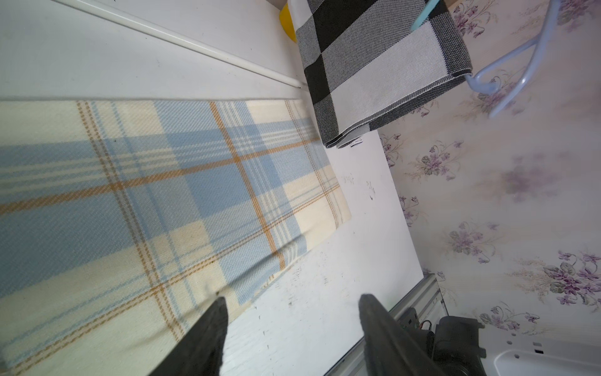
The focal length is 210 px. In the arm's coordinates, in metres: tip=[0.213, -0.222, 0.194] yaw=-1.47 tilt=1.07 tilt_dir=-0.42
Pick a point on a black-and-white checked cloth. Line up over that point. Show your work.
Black-and-white checked cloth: pixel (378, 69)
Where the gripper would land: (181, 290)
Gap right in the image: about 0.193 m
Gap up in the image: about 0.304 m
Image right, in the arm's axes = (cos(yaw), sin(yaw)) = (cos(-1.47), sin(-1.47)) = (0.101, -0.995)
Image up, in the arm's axes = (-sin(yaw), cos(yaw)) = (0.995, 0.101)
Move = gap right * image right + gap up * image up = 0.193 * (0.101, -0.995) + 0.304 * (0.995, 0.101) = (0.322, -0.161) m
New position = tip + move = (0.213, -0.222) + (0.322, -0.161) = (0.535, -0.383) m
Distance to move = sqrt(0.322^2 + (-0.161)^2) = 0.360 m
Lined up before moving (within 0.02 m)? 0.360 >= 0.02, so no
